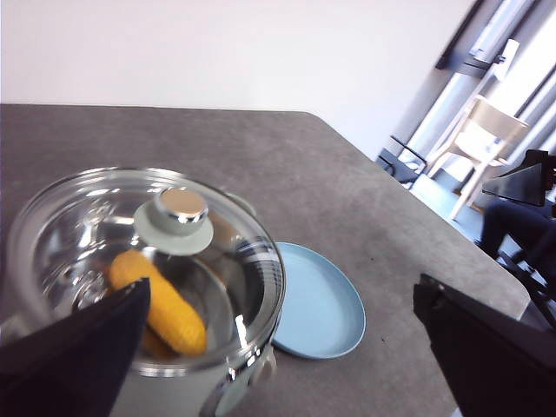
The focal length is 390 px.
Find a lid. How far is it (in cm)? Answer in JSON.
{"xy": [178, 225], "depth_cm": 32.9}
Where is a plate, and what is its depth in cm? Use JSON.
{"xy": [321, 326], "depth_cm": 54.8}
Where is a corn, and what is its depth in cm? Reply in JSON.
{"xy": [176, 321], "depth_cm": 37.1}
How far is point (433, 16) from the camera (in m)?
1.316
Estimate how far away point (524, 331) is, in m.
0.092
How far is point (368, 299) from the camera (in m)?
0.646
